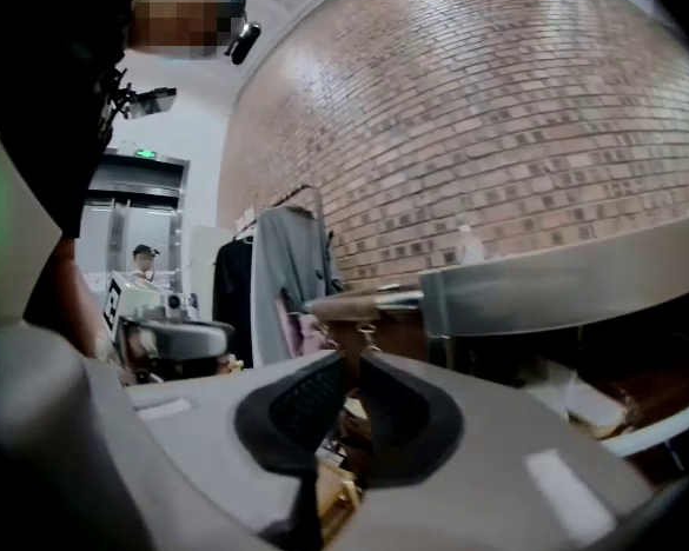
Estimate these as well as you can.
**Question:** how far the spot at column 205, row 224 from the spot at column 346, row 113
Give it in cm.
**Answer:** 260 centimetres

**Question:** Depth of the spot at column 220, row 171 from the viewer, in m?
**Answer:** 2.35 metres

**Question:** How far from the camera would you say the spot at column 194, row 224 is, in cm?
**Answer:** 217 centimetres

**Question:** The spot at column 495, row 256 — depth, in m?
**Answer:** 0.48 metres

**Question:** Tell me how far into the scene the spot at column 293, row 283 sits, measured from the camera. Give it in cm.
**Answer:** 60 centimetres

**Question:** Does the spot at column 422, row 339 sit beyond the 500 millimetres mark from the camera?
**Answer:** no

